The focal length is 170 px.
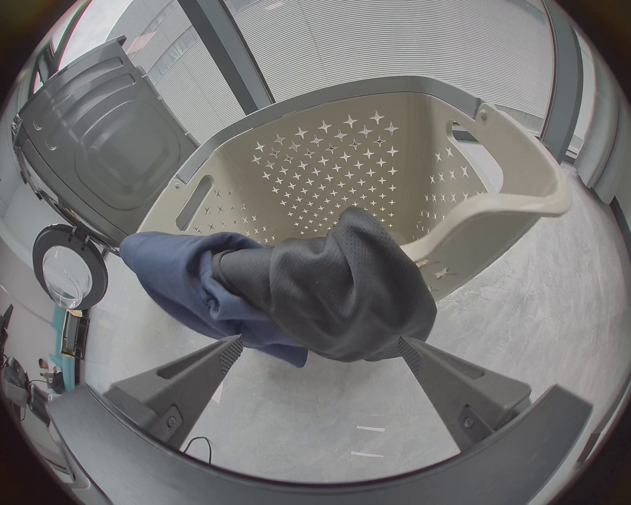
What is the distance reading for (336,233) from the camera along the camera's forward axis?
0.273 feet

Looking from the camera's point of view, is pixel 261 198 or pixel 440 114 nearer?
pixel 440 114

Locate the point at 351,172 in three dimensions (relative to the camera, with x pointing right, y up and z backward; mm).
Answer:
(65, 148, -299)

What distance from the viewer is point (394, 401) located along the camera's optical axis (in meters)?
0.252

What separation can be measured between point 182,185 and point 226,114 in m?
0.807

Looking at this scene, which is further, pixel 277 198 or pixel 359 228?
pixel 277 198

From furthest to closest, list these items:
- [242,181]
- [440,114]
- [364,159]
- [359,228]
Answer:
1. [242,181]
2. [364,159]
3. [440,114]
4. [359,228]

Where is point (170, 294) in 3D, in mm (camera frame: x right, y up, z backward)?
(-112, -33, -104)

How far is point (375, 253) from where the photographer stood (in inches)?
2.91

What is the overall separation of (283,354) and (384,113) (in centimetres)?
39.9

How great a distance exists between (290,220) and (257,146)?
205 mm

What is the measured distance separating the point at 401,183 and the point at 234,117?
35.77 inches

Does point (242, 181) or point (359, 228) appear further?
point (242, 181)

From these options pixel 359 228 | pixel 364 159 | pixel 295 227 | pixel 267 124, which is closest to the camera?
pixel 359 228

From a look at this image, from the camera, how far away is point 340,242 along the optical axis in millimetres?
80

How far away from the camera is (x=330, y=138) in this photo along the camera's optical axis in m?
0.247

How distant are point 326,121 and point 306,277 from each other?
25.6 centimetres

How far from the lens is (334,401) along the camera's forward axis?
0.285 meters

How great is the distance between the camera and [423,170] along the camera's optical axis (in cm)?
23.0

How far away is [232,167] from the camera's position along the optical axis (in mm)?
282

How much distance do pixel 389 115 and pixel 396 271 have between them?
0.820 feet

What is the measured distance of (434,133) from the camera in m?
0.171

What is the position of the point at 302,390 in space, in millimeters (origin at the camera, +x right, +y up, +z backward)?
(-31, -308, -314)
